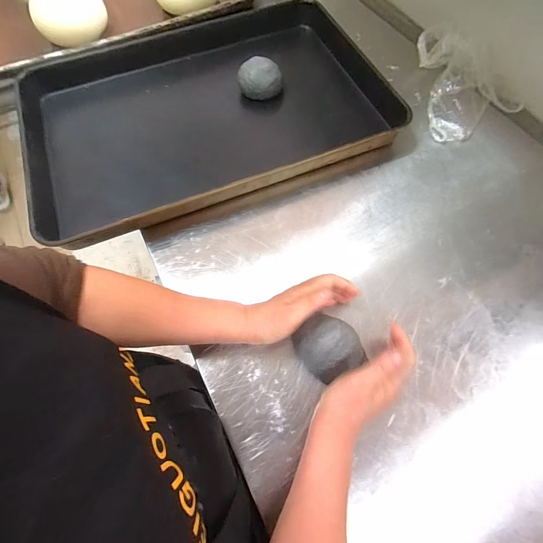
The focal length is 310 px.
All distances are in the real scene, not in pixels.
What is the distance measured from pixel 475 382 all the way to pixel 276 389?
0.243 metres

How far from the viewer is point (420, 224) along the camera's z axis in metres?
0.462

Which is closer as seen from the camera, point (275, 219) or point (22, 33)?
point (275, 219)

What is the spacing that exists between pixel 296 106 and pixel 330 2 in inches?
15.18

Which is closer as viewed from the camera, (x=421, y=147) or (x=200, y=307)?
(x=200, y=307)

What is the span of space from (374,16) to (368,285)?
655 millimetres

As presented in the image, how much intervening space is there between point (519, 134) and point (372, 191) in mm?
300

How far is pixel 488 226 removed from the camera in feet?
1.506

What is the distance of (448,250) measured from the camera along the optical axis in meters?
0.443

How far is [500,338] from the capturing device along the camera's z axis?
0.393 meters

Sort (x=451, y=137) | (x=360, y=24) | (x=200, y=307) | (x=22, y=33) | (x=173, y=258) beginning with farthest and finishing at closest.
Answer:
(x=22, y=33) → (x=360, y=24) → (x=451, y=137) → (x=173, y=258) → (x=200, y=307)

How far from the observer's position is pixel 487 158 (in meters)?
0.511

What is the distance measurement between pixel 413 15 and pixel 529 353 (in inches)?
27.29

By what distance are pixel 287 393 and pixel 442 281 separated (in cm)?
26.2

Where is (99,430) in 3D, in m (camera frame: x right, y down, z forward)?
(-0.096, 0.089, 0.171)

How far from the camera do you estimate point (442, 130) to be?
1.729ft

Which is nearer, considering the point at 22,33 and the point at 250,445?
the point at 250,445

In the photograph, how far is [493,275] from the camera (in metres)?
0.429

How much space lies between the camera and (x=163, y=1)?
2.474 feet

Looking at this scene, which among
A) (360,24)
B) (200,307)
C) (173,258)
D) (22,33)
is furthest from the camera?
(22,33)

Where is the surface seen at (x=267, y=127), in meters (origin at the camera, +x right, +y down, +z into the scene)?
(-0.008, -0.265, 0.560)

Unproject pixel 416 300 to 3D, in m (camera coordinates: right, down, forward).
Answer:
(0.197, 0.039, 0.414)

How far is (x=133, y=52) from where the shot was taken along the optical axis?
0.598 m
